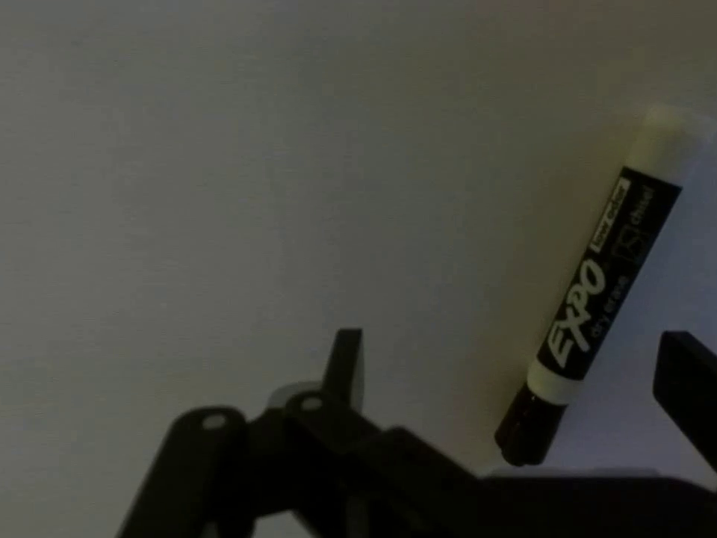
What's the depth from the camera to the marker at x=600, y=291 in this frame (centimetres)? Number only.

15.5

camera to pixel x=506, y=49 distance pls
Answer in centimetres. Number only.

15.4

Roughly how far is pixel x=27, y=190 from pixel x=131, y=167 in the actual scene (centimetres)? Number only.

3.8

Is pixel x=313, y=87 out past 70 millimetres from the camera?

yes

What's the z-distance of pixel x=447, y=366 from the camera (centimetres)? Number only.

18.9

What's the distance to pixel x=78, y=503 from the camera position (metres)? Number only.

0.237

